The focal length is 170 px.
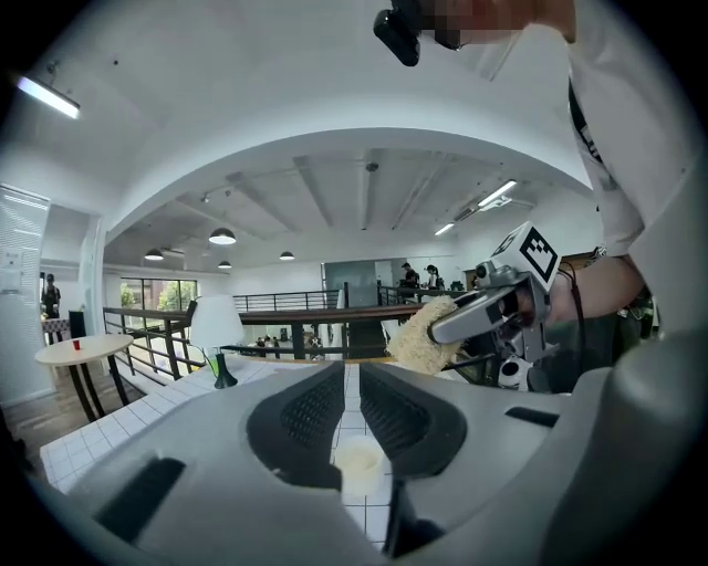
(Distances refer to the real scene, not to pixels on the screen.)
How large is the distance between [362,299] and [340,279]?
124.5 centimetres

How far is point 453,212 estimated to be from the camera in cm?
520.3

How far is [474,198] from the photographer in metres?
3.865

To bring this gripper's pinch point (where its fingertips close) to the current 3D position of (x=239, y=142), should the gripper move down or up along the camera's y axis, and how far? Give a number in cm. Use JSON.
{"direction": "up", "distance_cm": 113.3}

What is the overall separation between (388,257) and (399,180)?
10.500ft

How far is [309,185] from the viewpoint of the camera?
375.4 centimetres

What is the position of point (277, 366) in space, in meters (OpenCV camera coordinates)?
(-0.378, 0.423, 0.726)

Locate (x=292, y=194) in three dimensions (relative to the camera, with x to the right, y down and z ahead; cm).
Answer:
(-165.9, -233.4, 406.5)

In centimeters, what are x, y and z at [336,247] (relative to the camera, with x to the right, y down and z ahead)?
(-68.5, -131.4, 645.3)

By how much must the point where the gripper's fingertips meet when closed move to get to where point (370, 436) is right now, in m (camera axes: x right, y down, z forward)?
(0.031, 0.333, 0.215)

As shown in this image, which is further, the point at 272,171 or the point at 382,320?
the point at 272,171

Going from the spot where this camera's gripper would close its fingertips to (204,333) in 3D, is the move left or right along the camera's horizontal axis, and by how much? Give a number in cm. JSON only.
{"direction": "left", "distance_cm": 51.8}

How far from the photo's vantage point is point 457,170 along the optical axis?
295.9cm

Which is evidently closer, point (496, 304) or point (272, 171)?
point (496, 304)

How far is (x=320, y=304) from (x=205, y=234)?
16.872 feet

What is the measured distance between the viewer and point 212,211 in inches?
148.13

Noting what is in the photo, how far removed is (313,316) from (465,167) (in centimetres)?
415.0

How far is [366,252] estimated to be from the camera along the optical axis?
21.237ft

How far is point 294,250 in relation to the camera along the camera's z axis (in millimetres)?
6447

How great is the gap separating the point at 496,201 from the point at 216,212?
292.69 inches

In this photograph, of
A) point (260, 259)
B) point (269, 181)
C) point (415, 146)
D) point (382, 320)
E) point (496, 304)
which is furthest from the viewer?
point (260, 259)

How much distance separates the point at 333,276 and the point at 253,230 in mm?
3629

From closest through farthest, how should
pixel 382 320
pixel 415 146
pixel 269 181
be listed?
1. pixel 382 320
2. pixel 415 146
3. pixel 269 181

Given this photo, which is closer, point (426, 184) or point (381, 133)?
point (381, 133)

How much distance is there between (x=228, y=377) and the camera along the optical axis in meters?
0.527

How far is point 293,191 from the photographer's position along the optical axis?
396.0 cm

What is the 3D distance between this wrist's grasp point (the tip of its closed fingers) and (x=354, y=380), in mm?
598
